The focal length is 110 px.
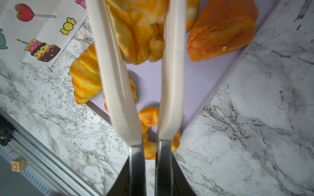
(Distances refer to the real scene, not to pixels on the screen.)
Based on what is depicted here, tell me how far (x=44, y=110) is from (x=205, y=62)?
42.8 cm

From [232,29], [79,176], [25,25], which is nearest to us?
[232,29]

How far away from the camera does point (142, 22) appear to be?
65 mm

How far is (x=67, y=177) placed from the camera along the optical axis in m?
0.314

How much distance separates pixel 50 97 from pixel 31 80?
7.8 cm

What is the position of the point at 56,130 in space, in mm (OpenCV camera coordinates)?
(-267, 95, 306)

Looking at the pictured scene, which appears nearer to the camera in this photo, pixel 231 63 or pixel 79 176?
pixel 231 63

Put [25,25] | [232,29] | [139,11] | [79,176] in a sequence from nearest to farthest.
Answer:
[139,11], [232,29], [25,25], [79,176]

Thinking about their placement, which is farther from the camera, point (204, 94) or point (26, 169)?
point (26, 169)

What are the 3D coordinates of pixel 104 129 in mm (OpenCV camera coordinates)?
(-121, 84, 277)

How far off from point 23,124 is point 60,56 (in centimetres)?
24.0

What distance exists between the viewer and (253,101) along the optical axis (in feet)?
0.684

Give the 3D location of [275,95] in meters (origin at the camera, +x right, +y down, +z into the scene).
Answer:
(0.226, 0.002, 0.201)

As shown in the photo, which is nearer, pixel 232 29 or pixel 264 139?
pixel 232 29

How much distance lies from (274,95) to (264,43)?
0.090 meters

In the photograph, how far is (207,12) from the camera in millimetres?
176

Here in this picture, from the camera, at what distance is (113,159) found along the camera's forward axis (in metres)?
0.279

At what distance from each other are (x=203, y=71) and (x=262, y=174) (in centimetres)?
22.5

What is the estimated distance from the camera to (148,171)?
0.865 ft

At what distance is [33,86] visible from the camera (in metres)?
0.307

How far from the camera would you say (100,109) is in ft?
0.884

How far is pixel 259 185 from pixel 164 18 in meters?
0.336

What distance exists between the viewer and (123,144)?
27.0 centimetres
